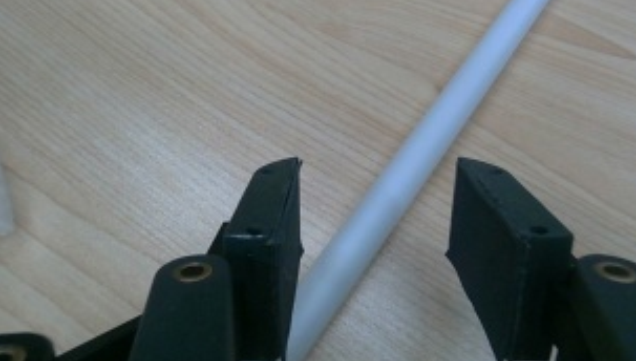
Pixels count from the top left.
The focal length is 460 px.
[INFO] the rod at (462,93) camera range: 146 millimetres.
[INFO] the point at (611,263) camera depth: 67 millimetres.
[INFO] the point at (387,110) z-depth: 152 millimetres.
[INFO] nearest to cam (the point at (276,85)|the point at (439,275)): The point at (439,275).
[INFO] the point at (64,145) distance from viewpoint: 152 millimetres.
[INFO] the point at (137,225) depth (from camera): 138 millimetres.
